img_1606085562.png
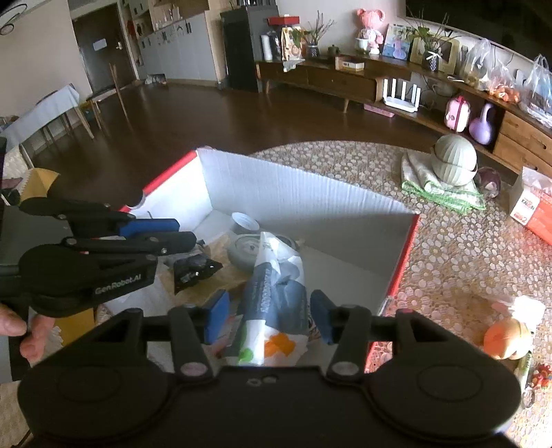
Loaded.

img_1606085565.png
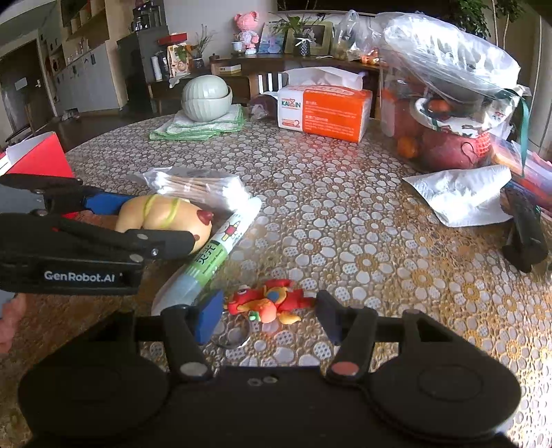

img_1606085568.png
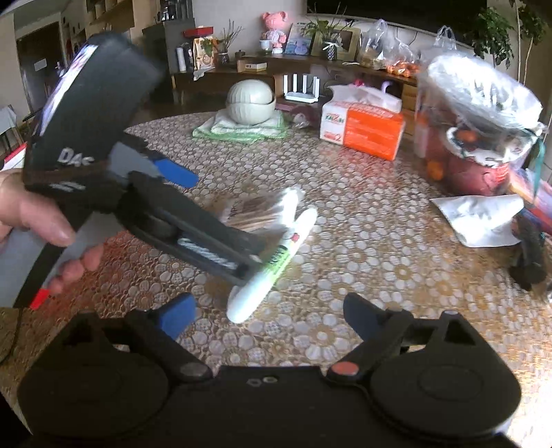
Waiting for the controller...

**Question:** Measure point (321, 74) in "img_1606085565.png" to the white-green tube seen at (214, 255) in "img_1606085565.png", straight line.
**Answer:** 30.9 cm.

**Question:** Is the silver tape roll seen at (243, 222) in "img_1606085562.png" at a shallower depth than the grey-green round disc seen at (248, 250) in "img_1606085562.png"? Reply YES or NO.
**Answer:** NO.

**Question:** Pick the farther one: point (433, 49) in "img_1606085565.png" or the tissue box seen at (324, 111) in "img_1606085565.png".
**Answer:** The tissue box seen at (324, 111) in "img_1606085565.png".

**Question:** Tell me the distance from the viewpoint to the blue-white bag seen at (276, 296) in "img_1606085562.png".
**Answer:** 18.4 cm.

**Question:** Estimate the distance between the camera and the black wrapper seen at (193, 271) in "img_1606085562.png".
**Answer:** 24.4 cm.

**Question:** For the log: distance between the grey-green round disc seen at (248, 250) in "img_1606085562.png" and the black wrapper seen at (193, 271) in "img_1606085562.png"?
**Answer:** 6.2 cm.

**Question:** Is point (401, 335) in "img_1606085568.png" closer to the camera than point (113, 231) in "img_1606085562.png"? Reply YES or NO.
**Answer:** YES.

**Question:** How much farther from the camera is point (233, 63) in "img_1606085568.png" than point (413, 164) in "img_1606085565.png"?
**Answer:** 152.6 cm.

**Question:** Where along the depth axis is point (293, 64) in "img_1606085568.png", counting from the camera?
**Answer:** 148.4 cm.

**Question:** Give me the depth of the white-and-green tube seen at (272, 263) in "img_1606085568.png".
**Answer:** 20.7 cm.

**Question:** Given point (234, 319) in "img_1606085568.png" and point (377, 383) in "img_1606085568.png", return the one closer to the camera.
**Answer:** Point (377, 383) in "img_1606085568.png".

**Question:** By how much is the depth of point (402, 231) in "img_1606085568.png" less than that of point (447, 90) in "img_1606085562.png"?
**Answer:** 95.2 cm.

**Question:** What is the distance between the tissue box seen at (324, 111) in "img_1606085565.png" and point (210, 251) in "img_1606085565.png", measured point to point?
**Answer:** 26.1 cm.

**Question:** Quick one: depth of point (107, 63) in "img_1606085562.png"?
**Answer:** 315.5 cm.

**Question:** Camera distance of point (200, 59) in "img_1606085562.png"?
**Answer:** 244.5 cm.

